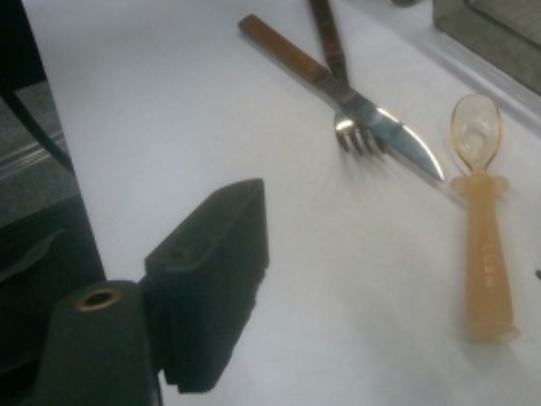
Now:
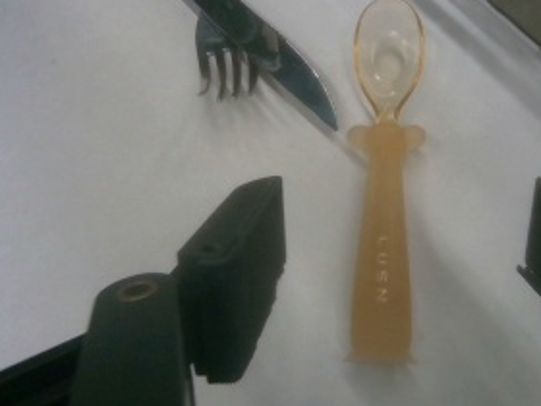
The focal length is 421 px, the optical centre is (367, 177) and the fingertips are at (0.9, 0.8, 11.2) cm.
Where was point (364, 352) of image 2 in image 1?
[479, 323]
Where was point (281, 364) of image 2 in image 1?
[410, 343]
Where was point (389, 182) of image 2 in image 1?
[486, 212]
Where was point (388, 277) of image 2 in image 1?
[492, 269]
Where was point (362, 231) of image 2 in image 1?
[468, 247]
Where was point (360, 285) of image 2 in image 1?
[471, 278]
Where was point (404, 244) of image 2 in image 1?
[502, 251]
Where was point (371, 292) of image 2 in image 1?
[482, 281]
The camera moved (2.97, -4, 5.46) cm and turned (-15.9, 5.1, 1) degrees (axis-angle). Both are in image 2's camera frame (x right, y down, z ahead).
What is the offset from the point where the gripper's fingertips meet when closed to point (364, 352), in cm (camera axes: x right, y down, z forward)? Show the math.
Same point in image 1: (479, 323)
Lens distortion: small
Corrected for the turn = (479, 323) rotated by (15.9, -5.1, -1) degrees = (436, 198)
Parallax in y = 198 − 352 = -154 px
Pixels from centre = 198 − 177 = 21 px
Depth = (focal length × move down − pixels from centre × move ahead) ÷ parallax = (421 × (-4) − 21 × 5.46) ÷ (-154) = (-1684 − 114.66) ÷ (-154) = -1798.66 ÷ (-154) = 11.7 cm
Right of the camera = (x − centre x) × depth ÷ focal length = (364 − 367) × 11.7 ÷ 421 = -0.1 cm
Down from the camera = (y − centre y) × depth ÷ focal length = (352 − 177) × 11.7 ÷ 421 = 4.9 cm
From the fingertips = (right, down, depth) − fingertips = (-0.1, 4.9, 11.7) − (0.9, 0.8, 11.2) = (-1.0, 4.1, 0.5) cm
Between the fingers? no
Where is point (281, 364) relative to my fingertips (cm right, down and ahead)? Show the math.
Same point in image 1: (410, 343)
Lens distortion: small
Corrected for the turn = (410, 343) rotated by (15.9, -5.1, -1) degrees = (372, 217)
Parallax in y = 217 − 364 = -147 px
Pixels from centre = 217 − 177 = 40 px
Depth = (focal length × move down − pixels from centre × move ahead) ÷ parallax = (421 × (-4) − 40 × 5.46) ÷ (-147) = (-1684 − 218.4) ÷ (-147) = -1902.4 ÷ (-147) = 12.9 cm
Right of the camera = (x − centre x) × depth ÷ focal length = (281 − 367) × 12.9 ÷ 421 = -2.6 cm
Down from the camera = (y − centre y) × depth ÷ focal length = (364 − 177) × 12.9 ÷ 421 = 5.7 cm
From the fingertips = (right, down, depth) − fingertips = (-2.6, 5.7, 12.9) − (0.9, 0.8, 11.2) = (-3.5, 4.9, 1.7) cm
Between the fingers? no
